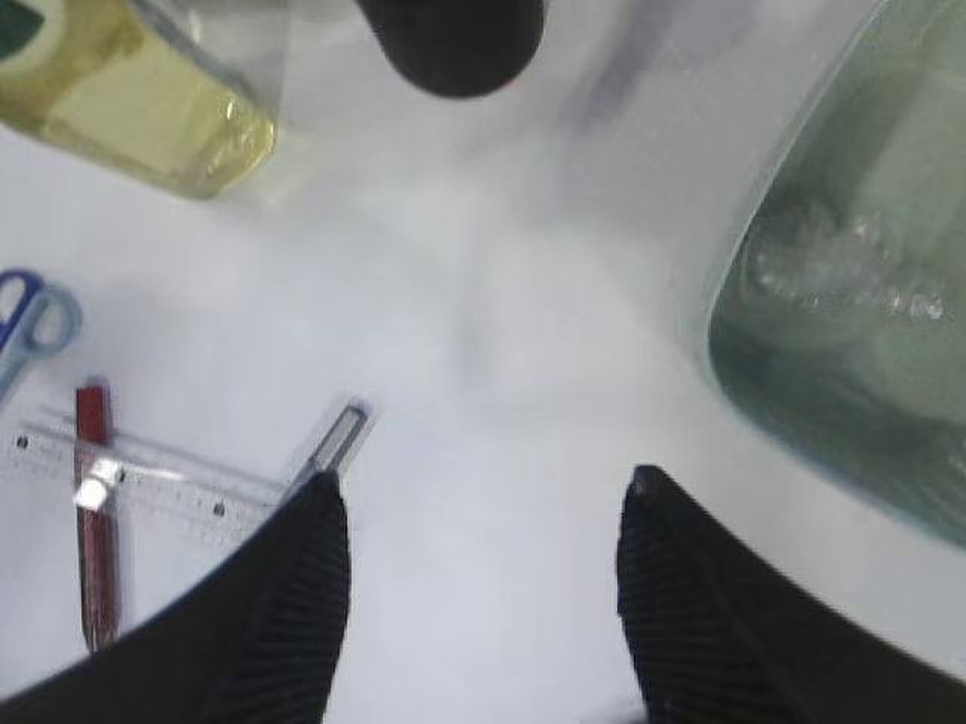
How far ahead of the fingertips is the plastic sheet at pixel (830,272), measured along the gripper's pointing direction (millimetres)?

207 millimetres

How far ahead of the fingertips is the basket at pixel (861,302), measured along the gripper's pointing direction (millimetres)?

201 millimetres

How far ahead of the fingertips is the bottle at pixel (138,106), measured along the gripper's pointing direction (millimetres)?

183 millimetres

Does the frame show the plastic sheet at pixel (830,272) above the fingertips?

yes

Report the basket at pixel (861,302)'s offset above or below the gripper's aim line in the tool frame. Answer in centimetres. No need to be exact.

5 centimetres down

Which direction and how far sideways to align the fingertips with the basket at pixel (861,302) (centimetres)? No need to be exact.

17 centimetres to the right

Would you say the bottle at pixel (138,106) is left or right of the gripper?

left

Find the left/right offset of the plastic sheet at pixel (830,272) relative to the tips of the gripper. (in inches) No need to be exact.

6 inches to the right

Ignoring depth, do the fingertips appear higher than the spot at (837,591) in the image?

yes

